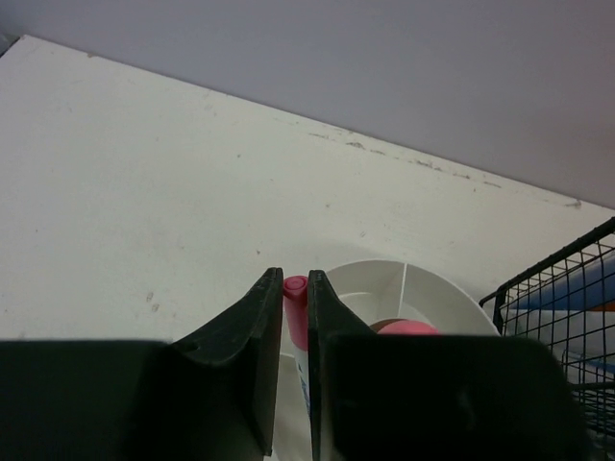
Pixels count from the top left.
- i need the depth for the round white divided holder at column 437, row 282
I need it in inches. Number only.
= 9.4
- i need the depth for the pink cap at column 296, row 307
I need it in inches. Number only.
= 5.9
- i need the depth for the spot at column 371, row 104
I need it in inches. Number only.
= 14.4
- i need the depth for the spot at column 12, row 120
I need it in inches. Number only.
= 15.3
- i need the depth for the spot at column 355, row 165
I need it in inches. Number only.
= 15.2
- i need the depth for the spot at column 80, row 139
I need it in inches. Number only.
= 15.1
